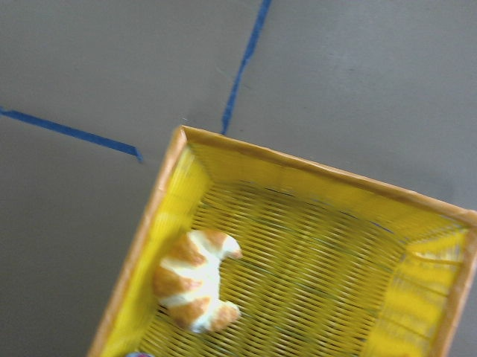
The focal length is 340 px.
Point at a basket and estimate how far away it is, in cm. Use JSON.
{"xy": [356, 265], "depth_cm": 35.2}
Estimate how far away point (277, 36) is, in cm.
39.3
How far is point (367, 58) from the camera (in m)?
0.380
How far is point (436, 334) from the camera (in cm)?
29.1
